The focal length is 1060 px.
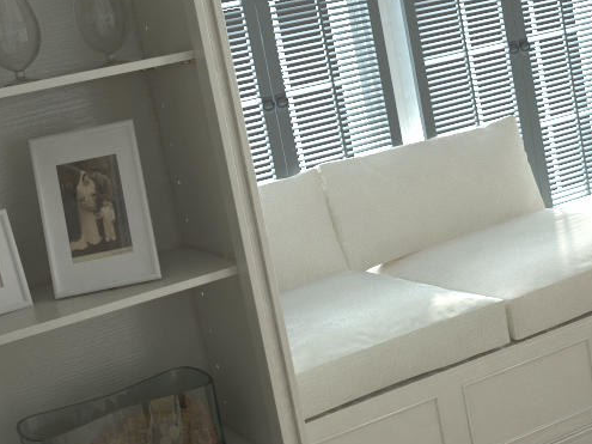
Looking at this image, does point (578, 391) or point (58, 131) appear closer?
point (58, 131)

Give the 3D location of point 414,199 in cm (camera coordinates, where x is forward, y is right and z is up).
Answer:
(333, 37, 7)

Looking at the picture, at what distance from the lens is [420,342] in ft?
8.67

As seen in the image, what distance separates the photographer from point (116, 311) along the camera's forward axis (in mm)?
2235

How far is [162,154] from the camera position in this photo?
7.40 feet

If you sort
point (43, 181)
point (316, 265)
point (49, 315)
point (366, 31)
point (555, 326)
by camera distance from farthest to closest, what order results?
point (366, 31)
point (316, 265)
point (555, 326)
point (43, 181)
point (49, 315)

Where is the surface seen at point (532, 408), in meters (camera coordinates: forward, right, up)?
(2.84, 0.62, -0.49)

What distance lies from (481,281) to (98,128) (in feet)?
4.37

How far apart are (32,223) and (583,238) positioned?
166cm

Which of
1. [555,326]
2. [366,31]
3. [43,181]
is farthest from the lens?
[366,31]

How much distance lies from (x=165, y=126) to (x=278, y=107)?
1080 mm

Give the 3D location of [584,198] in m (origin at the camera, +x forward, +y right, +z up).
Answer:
(3.73, 1.00, 0.08)

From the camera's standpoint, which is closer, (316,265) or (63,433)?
(63,433)

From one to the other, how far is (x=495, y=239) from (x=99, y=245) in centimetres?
162

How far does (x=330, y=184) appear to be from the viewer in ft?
10.8

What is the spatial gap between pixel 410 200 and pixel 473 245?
238 mm

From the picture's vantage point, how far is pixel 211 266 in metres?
2.03

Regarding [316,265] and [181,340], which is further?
[316,265]

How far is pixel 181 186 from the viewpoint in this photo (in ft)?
7.27

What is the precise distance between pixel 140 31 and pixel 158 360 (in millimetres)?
703

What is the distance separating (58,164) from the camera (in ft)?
6.58

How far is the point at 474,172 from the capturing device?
11.3 feet

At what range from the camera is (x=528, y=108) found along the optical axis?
3702 millimetres
